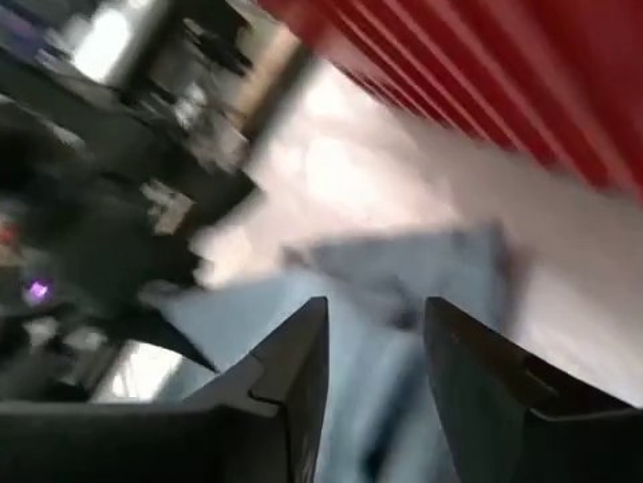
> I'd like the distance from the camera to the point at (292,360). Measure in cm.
Roughly 7.1 centimetres.
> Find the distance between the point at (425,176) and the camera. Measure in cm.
Estimated at 33.9 centimetres.
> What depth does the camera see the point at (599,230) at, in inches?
It's roughly 8.9 inches from the lens.
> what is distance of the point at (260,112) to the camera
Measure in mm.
The depth is 618 millimetres.
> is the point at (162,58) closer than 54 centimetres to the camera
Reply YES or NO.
NO
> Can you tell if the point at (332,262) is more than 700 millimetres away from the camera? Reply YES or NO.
NO
